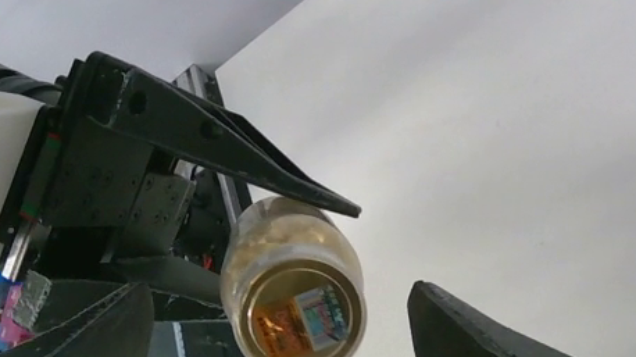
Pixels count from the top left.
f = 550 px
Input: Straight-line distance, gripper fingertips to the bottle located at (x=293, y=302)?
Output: About 14 millimetres.
